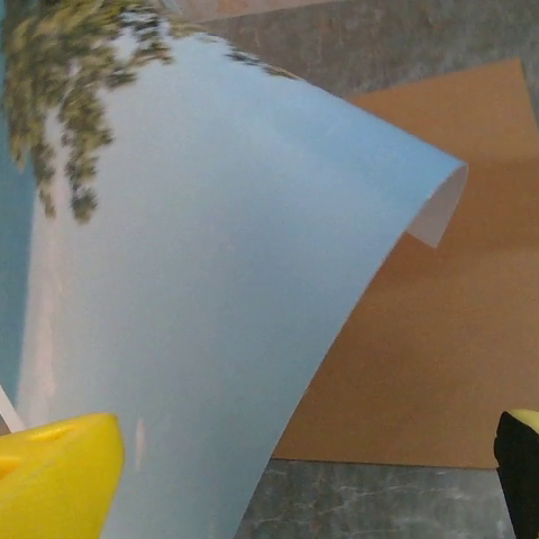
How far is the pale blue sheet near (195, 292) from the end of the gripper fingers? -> It measures 5.9cm.
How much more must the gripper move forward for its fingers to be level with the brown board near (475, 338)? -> I'd say 13.8cm.
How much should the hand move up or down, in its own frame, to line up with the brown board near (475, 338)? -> Go 7.0cm down.
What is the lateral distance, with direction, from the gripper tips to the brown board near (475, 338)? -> Estimate: 9.5cm right.
